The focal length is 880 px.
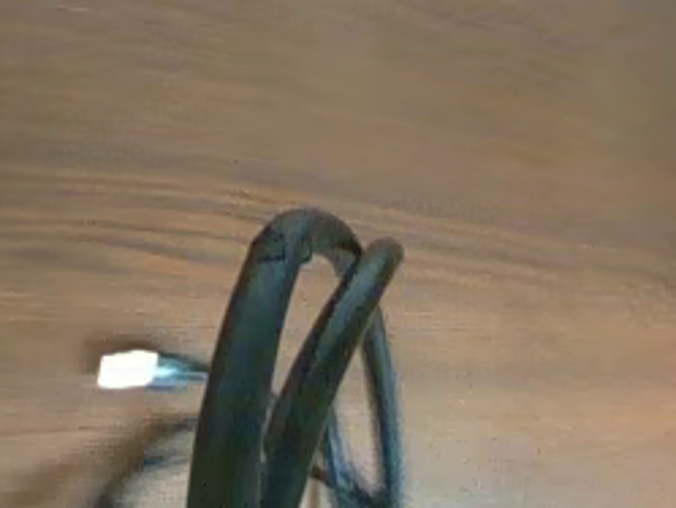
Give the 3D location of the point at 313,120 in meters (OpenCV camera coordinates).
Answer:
(-0.014, -0.069, 0.472)

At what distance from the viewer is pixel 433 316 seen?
0.506m

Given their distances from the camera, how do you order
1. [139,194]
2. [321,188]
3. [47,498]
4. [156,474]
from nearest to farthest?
[47,498]
[156,474]
[139,194]
[321,188]

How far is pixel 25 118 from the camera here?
1.174 ft

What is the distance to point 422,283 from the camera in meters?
0.504

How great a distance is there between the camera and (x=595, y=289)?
625 millimetres

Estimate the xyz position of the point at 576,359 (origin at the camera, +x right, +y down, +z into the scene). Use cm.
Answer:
(15.4, 7.1, 59.4)

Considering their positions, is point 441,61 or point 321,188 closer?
point 321,188

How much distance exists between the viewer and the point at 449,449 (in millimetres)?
494

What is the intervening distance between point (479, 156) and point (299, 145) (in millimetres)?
147

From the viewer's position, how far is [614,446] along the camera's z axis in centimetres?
60.6

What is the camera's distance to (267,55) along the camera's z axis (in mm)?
458

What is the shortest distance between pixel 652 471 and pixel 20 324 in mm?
470

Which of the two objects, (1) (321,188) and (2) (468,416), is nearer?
(1) (321,188)

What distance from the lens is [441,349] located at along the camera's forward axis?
1.656 ft

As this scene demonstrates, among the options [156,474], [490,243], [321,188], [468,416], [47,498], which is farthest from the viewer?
[490,243]

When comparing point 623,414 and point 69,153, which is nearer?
point 69,153

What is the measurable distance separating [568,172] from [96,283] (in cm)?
37.4

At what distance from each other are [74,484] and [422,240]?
0.821 ft

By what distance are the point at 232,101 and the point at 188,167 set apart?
46 mm

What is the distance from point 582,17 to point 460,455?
1.155 ft

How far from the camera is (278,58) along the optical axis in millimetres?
464

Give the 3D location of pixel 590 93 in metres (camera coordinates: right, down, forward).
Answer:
(0.177, -0.112, 0.667)
